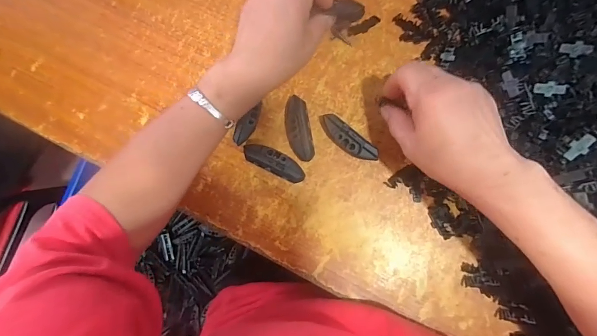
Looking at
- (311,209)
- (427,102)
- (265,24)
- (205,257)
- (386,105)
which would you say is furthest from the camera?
(205,257)

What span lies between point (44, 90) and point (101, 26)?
105 millimetres

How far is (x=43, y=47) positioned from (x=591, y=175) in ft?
1.99

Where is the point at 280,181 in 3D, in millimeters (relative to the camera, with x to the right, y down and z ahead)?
(-20, 15, 377)

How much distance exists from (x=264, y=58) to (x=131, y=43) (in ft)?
0.67

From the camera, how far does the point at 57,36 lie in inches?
15.94

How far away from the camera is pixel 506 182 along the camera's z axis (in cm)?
26.4

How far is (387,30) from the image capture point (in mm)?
394

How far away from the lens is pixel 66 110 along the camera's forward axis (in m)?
0.39

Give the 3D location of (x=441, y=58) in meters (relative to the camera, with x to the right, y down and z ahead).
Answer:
(0.153, -0.118, 0.377)

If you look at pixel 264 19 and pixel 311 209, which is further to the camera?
pixel 311 209

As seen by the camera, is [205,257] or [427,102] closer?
[427,102]

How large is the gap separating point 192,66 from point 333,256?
0.891 ft

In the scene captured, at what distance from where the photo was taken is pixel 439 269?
0.36 m

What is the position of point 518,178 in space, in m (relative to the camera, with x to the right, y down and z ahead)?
(0.160, 0.008, 0.263)

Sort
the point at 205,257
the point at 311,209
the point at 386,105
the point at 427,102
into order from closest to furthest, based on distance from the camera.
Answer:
the point at 427,102 → the point at 386,105 → the point at 311,209 → the point at 205,257

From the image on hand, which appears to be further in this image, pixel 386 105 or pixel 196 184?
pixel 196 184

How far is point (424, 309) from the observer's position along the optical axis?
0.36 metres

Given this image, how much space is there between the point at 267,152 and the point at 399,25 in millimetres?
209

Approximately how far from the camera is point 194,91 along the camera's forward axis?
31.0 centimetres

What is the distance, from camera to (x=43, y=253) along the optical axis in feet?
0.78

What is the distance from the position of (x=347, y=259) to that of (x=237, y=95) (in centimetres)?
20.4

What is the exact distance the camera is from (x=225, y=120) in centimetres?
31.0
